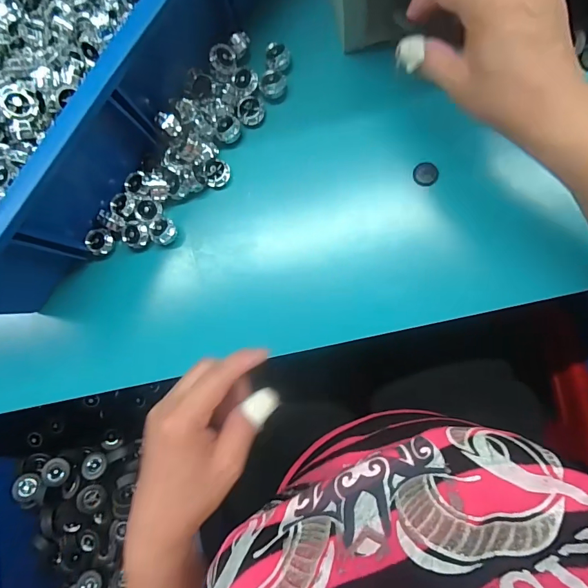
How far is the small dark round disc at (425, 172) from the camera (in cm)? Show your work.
Edges: (412, 174), (439, 174)
Real size ≈ 2.3 cm
Size in pixels = 439 - 412 = 27 px
Focal length ≈ 400 px
Distance = focal length · real size / size in pixels = 400 · 2.3 / 27 = 34.1 cm
